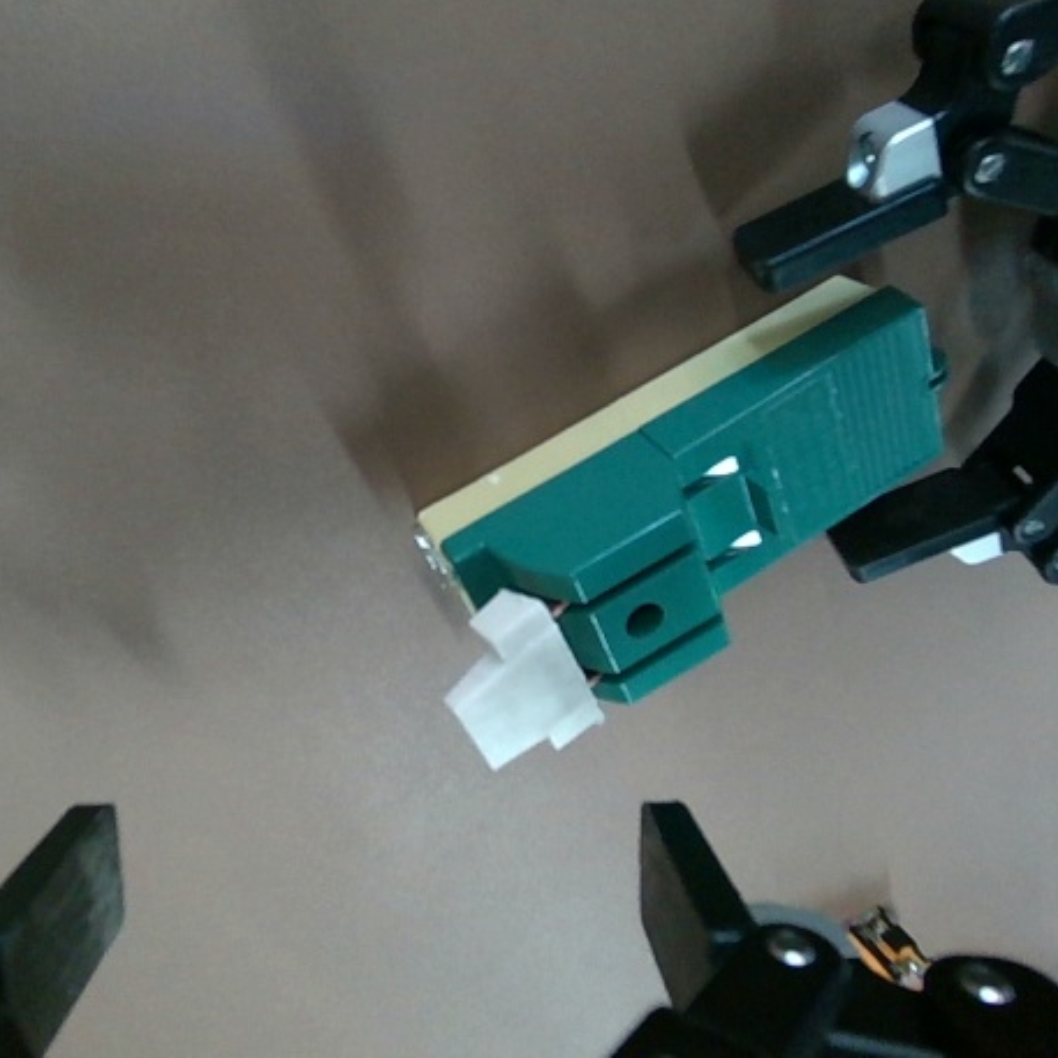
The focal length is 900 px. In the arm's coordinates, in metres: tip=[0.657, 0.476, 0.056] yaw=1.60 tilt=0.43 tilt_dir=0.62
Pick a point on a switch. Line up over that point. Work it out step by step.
Switch: at (735, 503)
Spot straight below the gripper: (325, 636)
Error right in the picture ≈ 0.089 m
Error up in the picture ≈ 0.037 m
Picture right, in the arm's axes = (cos(yaw), sin(yaw)) = (cos(1.60), sin(1.60)) = (-0.029, 1.000)
Picture up, in the arm's axes = (-sin(yaw), cos(yaw)) = (-1.000, -0.029)
Move = error right * picture right + error up * picture up = 0.089 * (-0.029, 1.000) + 0.037 * (-1.000, -0.029) = (-0.040, 0.088) m
Target = tip + move = (0.657, 0.476) + (-0.040, 0.088) = (0.617, 0.564) m
Distance to move = sqrt((-0.040)^2 + 0.088^2) = 0.097 m
Lined up before moving (within 0.02 m)? 0.097 >= 0.02, so no
